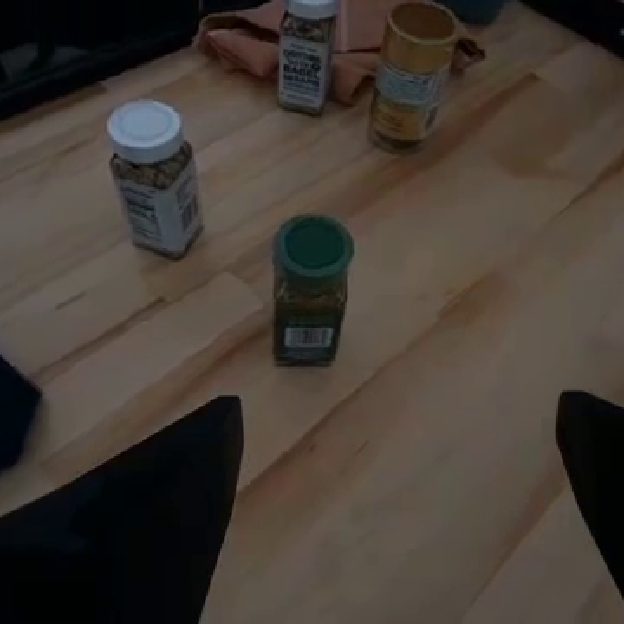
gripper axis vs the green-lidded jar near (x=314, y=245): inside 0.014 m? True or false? false
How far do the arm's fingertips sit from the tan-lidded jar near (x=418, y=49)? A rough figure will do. ~0.39 m
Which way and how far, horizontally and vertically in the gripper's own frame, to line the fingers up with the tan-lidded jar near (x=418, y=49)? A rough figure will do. right: 0.04 m, up: 0.10 m
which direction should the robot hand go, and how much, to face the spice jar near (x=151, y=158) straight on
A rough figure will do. left: 0.13 m, up: 0.03 m
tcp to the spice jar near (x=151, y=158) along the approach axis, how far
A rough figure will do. ~0.26 m
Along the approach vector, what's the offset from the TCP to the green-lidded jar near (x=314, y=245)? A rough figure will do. ~0.21 m
